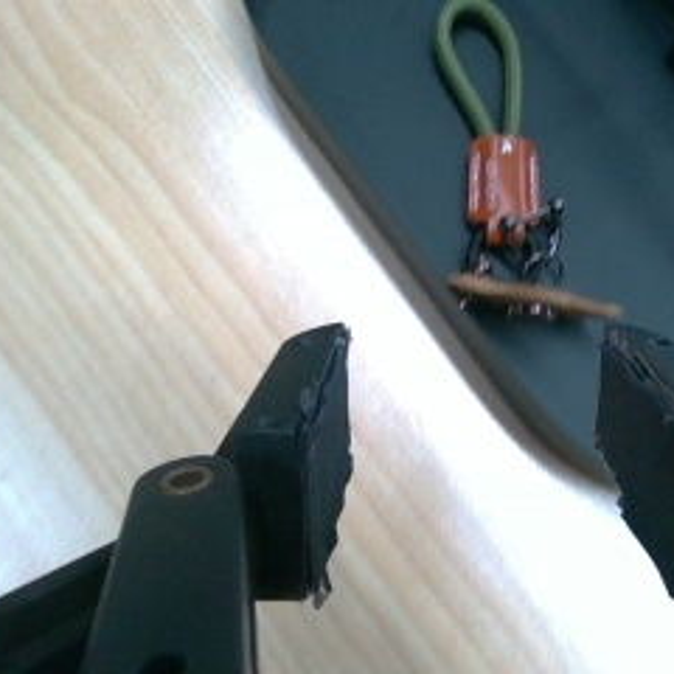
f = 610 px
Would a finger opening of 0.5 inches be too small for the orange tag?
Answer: Yes
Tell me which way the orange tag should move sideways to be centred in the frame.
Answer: Left
